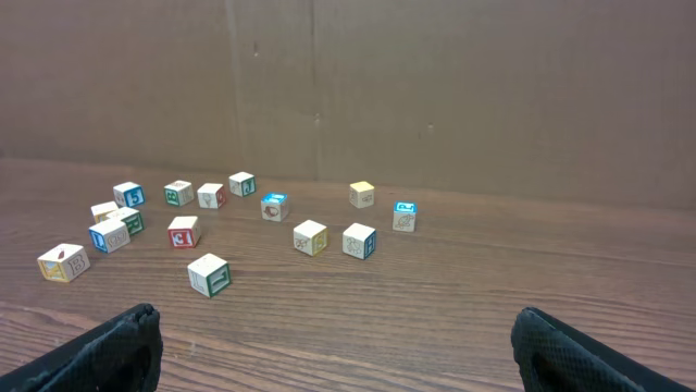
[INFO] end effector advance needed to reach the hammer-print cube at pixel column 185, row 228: 0.312 m.
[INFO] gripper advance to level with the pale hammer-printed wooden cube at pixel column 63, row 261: 0.242 m.
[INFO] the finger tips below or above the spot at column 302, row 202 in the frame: Below.
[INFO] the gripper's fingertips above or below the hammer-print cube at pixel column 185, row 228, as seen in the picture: Below.
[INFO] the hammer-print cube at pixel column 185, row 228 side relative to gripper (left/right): Left.
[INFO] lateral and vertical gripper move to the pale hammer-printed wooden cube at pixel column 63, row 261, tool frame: Left by 0.308 m; down by 0.153 m.
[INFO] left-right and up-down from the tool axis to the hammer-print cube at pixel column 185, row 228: Left by 0.203 m; down by 0.151 m.
